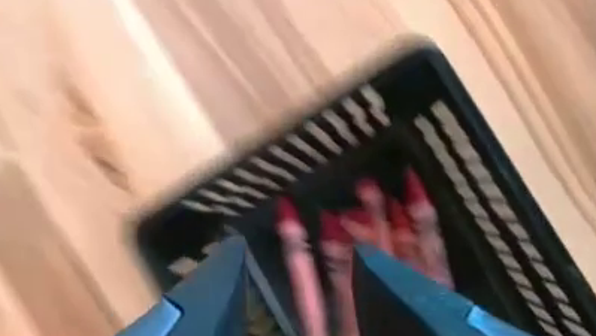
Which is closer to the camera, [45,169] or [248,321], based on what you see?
[248,321]

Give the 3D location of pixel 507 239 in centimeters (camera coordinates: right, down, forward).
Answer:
(6.8, 2.4, 16.3)

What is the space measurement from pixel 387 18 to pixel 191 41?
0.082 meters

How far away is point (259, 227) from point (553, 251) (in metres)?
0.107

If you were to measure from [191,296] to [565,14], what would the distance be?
0.176 m

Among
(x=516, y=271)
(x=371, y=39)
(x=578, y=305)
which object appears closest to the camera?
(x=578, y=305)

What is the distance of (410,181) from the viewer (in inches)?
7.47

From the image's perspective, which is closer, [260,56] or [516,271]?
[516,271]

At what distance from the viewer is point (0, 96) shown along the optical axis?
0.225 meters

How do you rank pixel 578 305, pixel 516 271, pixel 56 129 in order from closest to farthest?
pixel 578 305 → pixel 516 271 → pixel 56 129

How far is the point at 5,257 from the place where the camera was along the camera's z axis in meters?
0.226

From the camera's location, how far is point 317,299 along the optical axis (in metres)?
0.194

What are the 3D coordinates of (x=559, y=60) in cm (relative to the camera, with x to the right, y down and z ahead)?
(9.6, -4.0, 18.5)

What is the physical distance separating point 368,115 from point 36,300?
0.180 m

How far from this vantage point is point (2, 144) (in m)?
0.226

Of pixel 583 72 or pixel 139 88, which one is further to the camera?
pixel 139 88

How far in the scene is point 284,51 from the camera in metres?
0.202

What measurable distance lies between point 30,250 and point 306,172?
0.463 ft

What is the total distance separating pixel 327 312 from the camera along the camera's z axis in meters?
0.195

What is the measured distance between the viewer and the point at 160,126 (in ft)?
0.695

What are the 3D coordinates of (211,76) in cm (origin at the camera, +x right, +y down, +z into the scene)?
(-3.8, -3.9, 20.7)

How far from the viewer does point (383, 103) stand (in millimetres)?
163

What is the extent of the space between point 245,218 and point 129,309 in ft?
0.239
